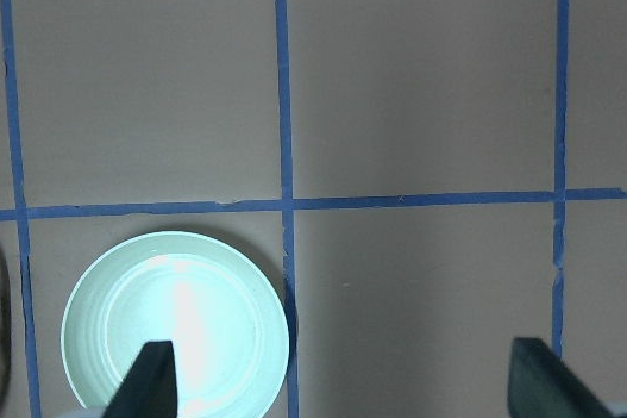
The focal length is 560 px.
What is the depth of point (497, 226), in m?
0.48
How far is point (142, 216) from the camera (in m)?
0.49
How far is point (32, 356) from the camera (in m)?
0.50
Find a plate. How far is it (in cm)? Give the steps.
Location: (179, 287)
Opposite edges: (78, 282), (276, 393)
Size in the image = √((276 − 78)² + (393 − 282)²) = 227 px
True size ≈ 19.6 cm
Depth = focal length × true size / size in the image = 560 × 19.6 / 227 = 48.4 cm
